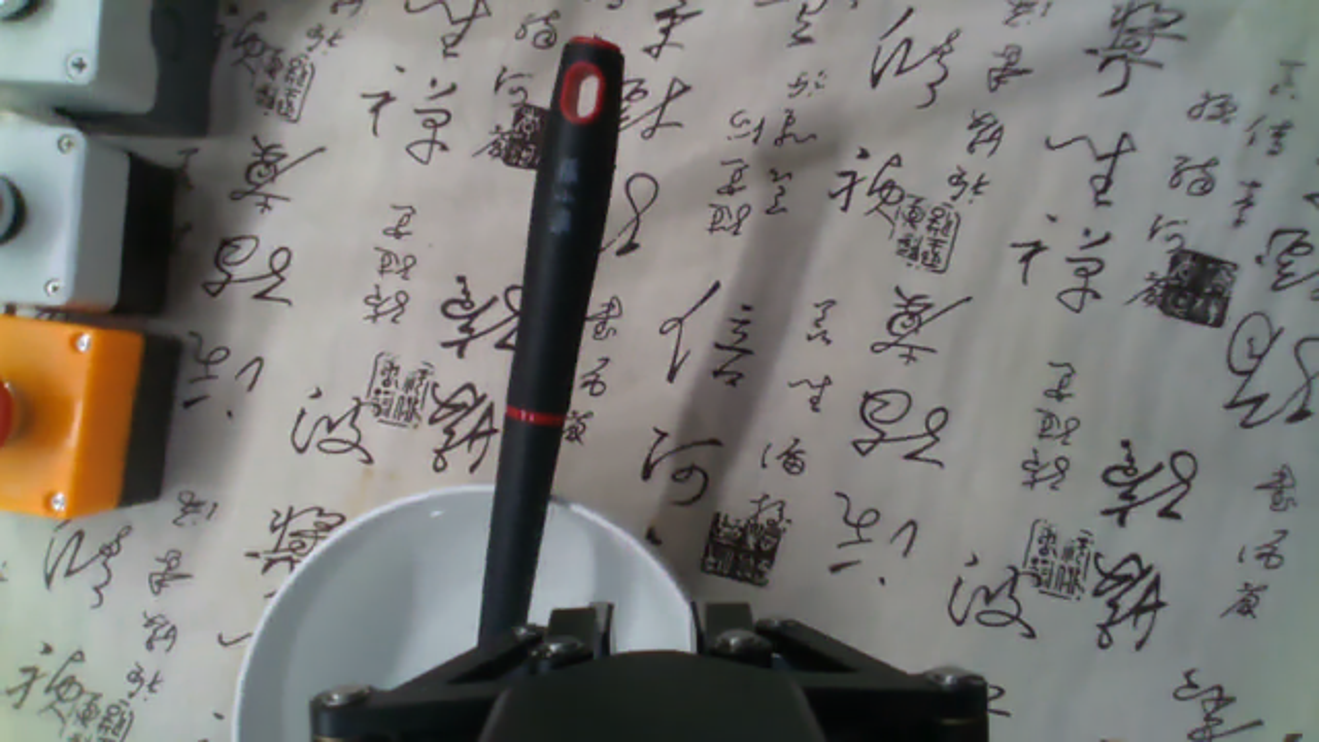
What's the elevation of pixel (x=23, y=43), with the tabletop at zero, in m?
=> 0.078 m.
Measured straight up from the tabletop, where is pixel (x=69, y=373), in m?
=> 0.059 m.
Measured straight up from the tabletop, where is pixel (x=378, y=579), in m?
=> 0.040 m.
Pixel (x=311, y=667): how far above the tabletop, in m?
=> 0.050 m.
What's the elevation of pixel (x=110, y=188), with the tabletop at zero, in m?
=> 0.044 m.
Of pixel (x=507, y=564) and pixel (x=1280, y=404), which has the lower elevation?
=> Pixel (x=1280, y=404).
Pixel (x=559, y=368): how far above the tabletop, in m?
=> 0.103 m.
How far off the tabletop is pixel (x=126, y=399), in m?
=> 0.036 m.
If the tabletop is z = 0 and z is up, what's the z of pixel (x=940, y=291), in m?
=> 0.000 m.
